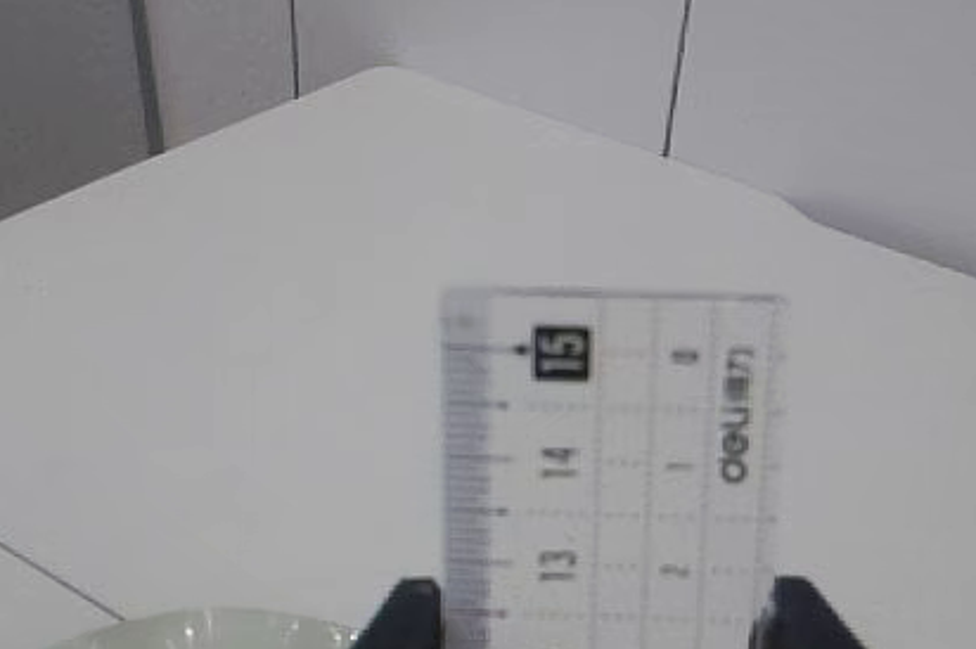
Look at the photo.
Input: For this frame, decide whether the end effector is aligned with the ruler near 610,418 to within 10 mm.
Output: no
